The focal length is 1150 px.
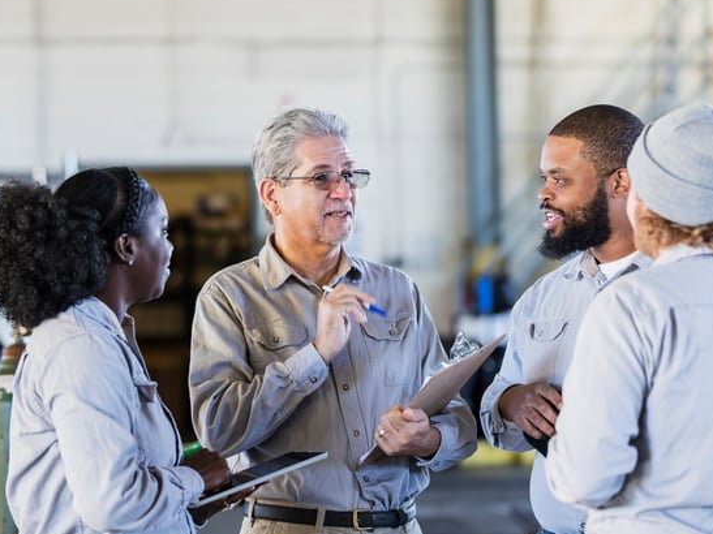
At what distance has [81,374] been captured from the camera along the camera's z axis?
204cm

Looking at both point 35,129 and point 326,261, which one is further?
point 35,129

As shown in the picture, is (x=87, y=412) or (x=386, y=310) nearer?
(x=87, y=412)

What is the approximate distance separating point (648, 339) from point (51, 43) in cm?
875

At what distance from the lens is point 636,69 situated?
33.5 feet

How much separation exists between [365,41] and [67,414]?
8.36 metres

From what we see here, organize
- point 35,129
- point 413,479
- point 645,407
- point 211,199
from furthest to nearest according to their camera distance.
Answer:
point 211,199
point 35,129
point 413,479
point 645,407

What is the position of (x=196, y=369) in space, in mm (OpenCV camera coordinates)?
(-370, 236, 2658)

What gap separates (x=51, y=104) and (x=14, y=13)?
0.82 meters

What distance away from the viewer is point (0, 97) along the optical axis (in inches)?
386

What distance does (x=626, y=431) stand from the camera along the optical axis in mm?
1846

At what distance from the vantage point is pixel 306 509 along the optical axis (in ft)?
8.53

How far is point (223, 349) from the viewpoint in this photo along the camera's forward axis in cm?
266

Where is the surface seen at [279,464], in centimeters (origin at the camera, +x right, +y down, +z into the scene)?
(-16, 41, 237)

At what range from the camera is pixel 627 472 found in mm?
1857

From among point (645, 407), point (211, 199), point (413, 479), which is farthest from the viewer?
point (211, 199)

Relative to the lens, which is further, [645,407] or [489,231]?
[489,231]

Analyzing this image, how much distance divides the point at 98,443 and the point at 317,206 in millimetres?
933

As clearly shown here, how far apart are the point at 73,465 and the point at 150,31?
327 inches

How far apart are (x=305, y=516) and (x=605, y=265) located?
0.91m

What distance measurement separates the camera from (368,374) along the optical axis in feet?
8.87

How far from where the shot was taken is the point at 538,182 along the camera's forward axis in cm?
1005

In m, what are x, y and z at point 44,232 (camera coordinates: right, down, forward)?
(-0.57, -0.06, 2.12)
